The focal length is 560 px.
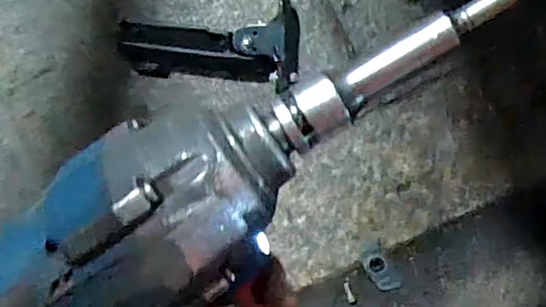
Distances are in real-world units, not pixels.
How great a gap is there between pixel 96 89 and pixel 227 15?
5.30 inches

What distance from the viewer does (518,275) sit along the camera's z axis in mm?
462

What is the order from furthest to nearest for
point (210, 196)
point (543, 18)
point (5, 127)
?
1. point (5, 127)
2. point (543, 18)
3. point (210, 196)

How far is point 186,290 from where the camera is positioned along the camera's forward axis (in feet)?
0.644

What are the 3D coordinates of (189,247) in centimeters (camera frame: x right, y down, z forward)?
(-2.8, 3.2, 18.8)

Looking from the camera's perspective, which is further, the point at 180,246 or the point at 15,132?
the point at 15,132

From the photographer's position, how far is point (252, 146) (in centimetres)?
19.5

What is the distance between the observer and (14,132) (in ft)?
1.679

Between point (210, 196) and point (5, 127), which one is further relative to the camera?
point (5, 127)

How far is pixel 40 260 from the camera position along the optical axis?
187mm

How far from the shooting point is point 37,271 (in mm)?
186

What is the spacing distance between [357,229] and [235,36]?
193 mm

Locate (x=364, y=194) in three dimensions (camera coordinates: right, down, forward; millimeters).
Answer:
(78, 35, 482)

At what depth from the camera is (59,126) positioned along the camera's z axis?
50.7 centimetres

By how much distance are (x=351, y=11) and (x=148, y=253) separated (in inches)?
13.71

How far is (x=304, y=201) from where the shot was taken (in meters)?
0.489

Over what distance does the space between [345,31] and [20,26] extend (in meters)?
0.295

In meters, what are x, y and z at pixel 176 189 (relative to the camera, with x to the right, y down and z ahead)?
(-0.031, 0.012, 0.183)

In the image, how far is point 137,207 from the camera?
0.178 meters

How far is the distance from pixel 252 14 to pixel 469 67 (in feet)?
0.615

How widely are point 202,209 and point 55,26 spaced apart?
39.7cm

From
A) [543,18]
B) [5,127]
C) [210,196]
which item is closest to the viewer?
[210,196]

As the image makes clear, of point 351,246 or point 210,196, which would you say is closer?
point 210,196
